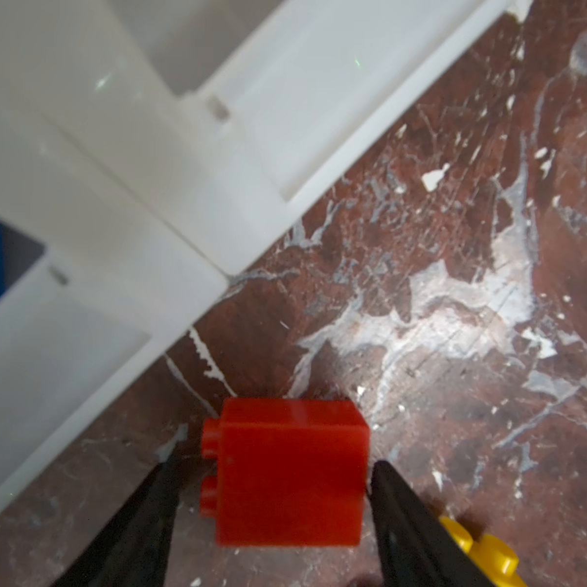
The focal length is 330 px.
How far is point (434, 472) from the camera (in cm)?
10.4
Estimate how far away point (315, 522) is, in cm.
8.6
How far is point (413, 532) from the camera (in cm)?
6.7
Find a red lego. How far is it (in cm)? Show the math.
Location: (283, 496)
Opposite edges: (217, 471), (366, 474)
Size in pixels = √((366 - 217)² + (474 - 471)²) = 149 px
Real size ≈ 3.8 cm
Depth = focal length · real size / size in pixels = 330 · 3.8 / 149 = 8.4 cm
